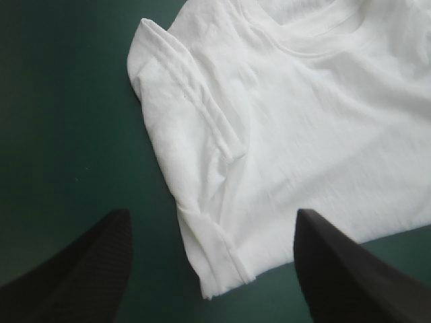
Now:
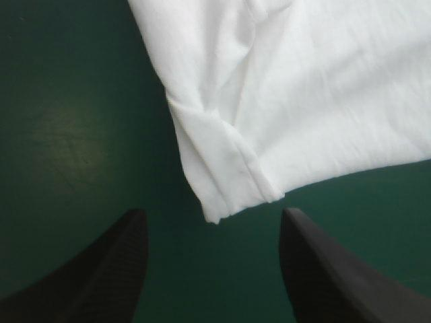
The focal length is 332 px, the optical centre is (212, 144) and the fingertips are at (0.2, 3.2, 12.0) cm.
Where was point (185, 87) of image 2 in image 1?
[189, 200]
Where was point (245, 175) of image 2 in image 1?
[228, 260]
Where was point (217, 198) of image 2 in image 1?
[210, 276]
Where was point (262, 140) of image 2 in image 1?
[237, 235]
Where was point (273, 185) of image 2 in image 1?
[247, 268]
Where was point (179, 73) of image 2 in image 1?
[185, 192]
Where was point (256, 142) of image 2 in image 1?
[234, 237]
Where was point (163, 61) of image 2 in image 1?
[176, 186]
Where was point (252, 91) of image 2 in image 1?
[229, 203]
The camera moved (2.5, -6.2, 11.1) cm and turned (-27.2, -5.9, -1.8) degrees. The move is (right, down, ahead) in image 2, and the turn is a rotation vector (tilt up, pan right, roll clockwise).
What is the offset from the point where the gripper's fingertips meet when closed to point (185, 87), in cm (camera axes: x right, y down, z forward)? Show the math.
Match in image 1: (189, 200)
Lens distortion: small
Without the rotation = (189, 200) rotated by (27.2, 5.9, 1.8) degrees = (224, 38)
Parallax in y = 38 − 87 = -49 px
Pixels from centre = 38 − 144 = -106 px
Depth = (focal length × move down − pixels from centre × move ahead) ÷ parallax = (332 × (-6.2) − (-106) × 11.1) ÷ (-49) = (-2058.4 − (-1176.6)) ÷ (-49) = -881.8 ÷ (-49) = 18.0 cm
Right of the camera = (x − centre x) × depth ÷ focal length = (185 − 212) × 18.0 ÷ 332 = -1.5 cm
Down from the camera = (y − centre y) × depth ÷ focal length = (87 − 144) × 18.0 ÷ 332 = -3.1 cm
Offset = (right, down, depth) − fingertips = (-1.5, -3.1, 18.0) − (0.2, 3.2, 12.0) = (-1.7, -6.3, 6.0) cm
Between the fingers? no
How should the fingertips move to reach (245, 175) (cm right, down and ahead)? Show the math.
Match in image 1: (228, 260)
Lens distortion: small
Without the rotation = (228, 260) rotated by (27.2, 5.9, 1.8) degrees = (261, 99)
Parallax in y = 99 − 175 = -76 px
Pixels from centre = 99 − 144 = -45 px
Depth = (focal length × move down − pixels from centre × move ahead) ÷ parallax = (332 × (-6.2) − (-45) × 11.1) ÷ (-76) = (-2058.4 − (-499.5)) ÷ (-76) = -1558.9 ÷ (-76) = 20.5 cm
Right of the camera = (x − centre x) × depth ÷ focal length = (245 − 212) × 20.5 ÷ 332 = 2.0 cm
Down from the camera = (y − centre y) × depth ÷ focal length = (175 − 144) × 20.5 ÷ 332 = 1.9 cm
Offset = (right, down, depth) − fingertips = (2.0, 1.9, 20.5) − (0.2, 3.2, 12.0) = (1.8, -1.3, 8.5) cm
Between the fingers? no
